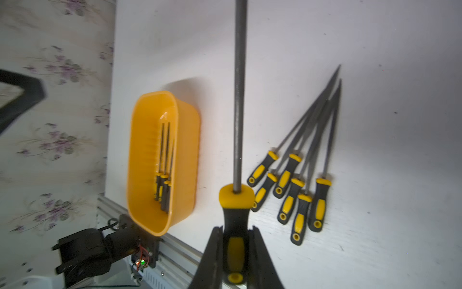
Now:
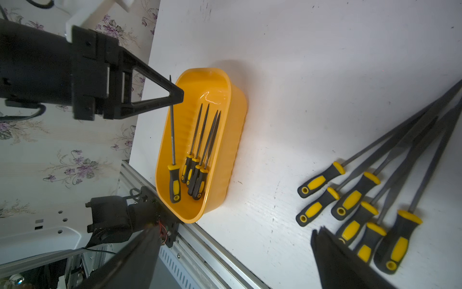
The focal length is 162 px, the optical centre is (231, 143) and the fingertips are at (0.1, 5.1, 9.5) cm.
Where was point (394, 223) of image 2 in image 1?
[316, 190]
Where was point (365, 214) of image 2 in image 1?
[296, 188]
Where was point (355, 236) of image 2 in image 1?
[292, 208]
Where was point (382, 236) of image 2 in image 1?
[309, 202]
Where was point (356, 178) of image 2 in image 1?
[286, 160]
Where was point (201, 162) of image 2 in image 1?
[170, 177]
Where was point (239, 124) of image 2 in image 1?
[194, 136]
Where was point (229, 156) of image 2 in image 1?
[189, 166]
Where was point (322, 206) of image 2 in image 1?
[266, 190]
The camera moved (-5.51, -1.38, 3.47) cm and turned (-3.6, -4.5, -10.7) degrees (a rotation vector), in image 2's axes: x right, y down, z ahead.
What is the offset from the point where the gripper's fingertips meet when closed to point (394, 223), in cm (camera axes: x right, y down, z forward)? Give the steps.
In image 1: (316, 190)
Lens distortion: small
With the camera's turn undone = (316, 190) rotated by (3.6, 4.5, 10.7) degrees = (321, 197)
Disparity in x = 321 - 394 = -73 px
Pixels from centre = 321 - 231 = 90 px
Depth = (focal length × move right - pixels from centre × move ahead) / disparity = (162 × (-5.51) - 90 × 3.47) / (-73) = (-892.62 - 312.3) / (-73) = -1204.92 / (-73) = 16.5 cm
Right of the camera ≈ 16.7 cm
Down from the camera ≈ 7.6 cm
From the fingertips = (right, down, depth) - fingertips = (16.7, 7.6, 16.5) - (0.1, 5.1, 9.5) = (16.6, 2.5, 7.0) cm
If I closed now, would that point be between the fingertips? no
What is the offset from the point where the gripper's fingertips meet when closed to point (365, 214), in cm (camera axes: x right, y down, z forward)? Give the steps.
In image 1: (296, 188)
Lens distortion: small
With the camera's turn undone = (296, 188) rotated by (3.6, 4.5, 10.7) degrees = (301, 191)
Disparity in x = 301 - 365 = -64 px
Pixels from centre = 301 - 231 = 70 px
Depth = (focal length × move right - pixels from centre × move ahead) / disparity = (162 × (-5.51) - 70 × 3.47) / (-64) = (-892.62 - 242.9) / (-64) = -1135.52 / (-64) = 17.7 cm
Right of the camera ≈ 14.7 cm
Down from the camera ≈ 7.3 cm
From the fingertips = (right, down, depth) - fingertips = (14.7, 7.3, 17.7) - (0.1, 5.1, 9.5) = (14.6, 2.2, 8.2) cm
If I closed now, would that point be between the fingertips? no
